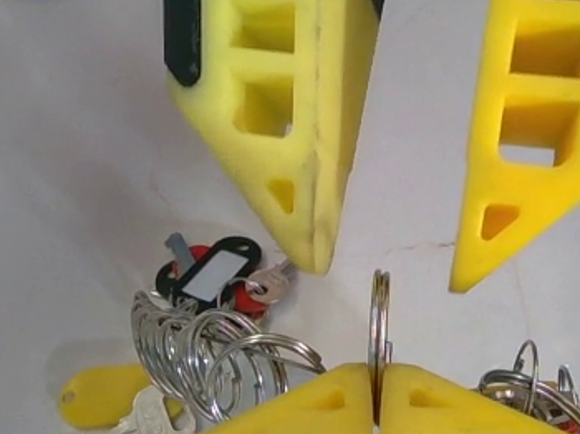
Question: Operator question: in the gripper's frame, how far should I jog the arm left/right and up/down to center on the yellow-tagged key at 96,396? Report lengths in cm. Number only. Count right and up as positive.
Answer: [-10.6, -11.6]

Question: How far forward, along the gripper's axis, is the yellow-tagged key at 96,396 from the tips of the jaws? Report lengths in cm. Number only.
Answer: 11.3

